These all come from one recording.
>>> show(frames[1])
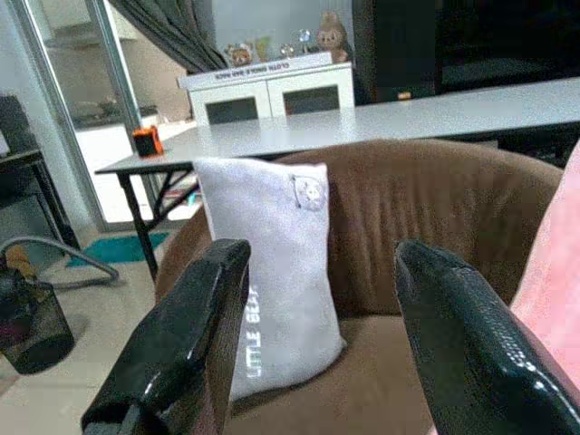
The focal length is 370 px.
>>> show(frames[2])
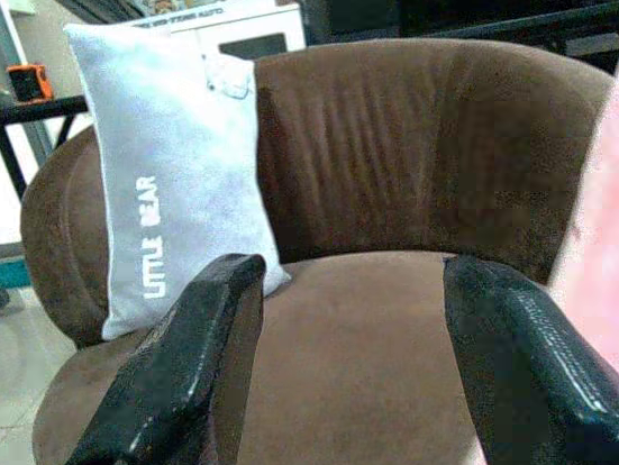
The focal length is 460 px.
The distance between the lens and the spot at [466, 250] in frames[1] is 72.6 cm.
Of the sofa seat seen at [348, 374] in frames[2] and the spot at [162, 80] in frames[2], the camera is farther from the spot at [162, 80] in frames[2].
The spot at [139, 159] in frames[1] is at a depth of 109.3 cm.
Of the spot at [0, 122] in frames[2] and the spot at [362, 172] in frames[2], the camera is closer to the spot at [362, 172] in frames[2].
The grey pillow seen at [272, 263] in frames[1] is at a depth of 61.6 cm.
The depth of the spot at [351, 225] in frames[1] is 79.8 cm.
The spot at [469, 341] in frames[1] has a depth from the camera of 6.3 cm.
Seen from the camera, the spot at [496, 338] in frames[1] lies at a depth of 6.0 cm.
